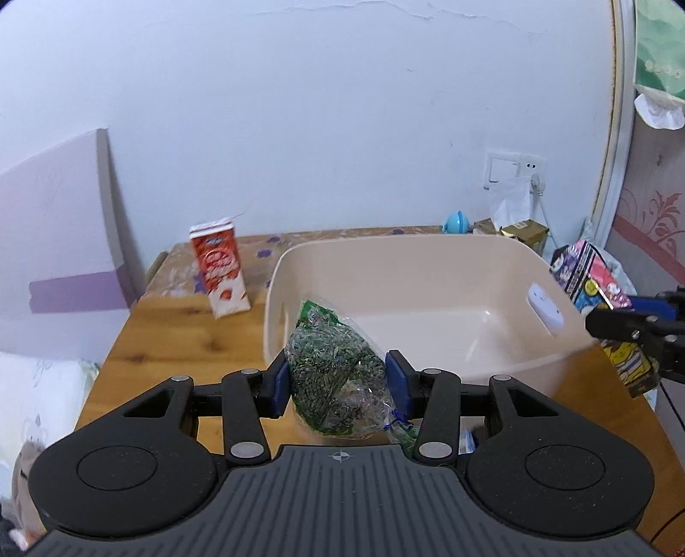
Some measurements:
Depth to the point at (117, 210), please. Answer: It's about 560 mm away.
Distance of the beige plastic bin at (428, 256) from the lens? Answer: Estimated at 373 mm.
Report the depth value at the wooden table at (180, 325). Answer: Estimated at 413 mm.
Out of the point at (157, 194) and the red milk carton at (220, 269), which one is the farther away? Answer: The point at (157, 194) is deeper.
What's farther from the viewpoint: the point at (557, 156) or the point at (409, 239)? Answer: Farther: the point at (557, 156)
Checking: how far is the beige plastic bin at (428, 256) from the red milk carton at (220, 269)? Answer: 261 mm or so.
